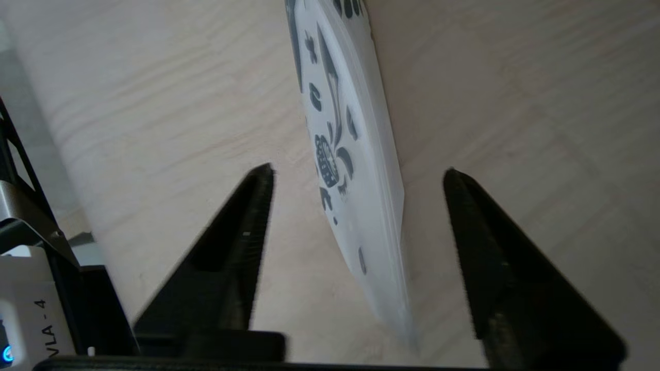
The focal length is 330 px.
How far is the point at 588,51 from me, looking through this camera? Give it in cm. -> 18.5 cm
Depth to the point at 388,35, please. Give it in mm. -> 204 mm
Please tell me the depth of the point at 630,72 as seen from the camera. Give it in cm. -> 17.9 cm
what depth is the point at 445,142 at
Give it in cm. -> 18.6 cm
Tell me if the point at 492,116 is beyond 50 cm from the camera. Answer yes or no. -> no
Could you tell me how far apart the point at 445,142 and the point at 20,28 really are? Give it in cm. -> 31.3 cm
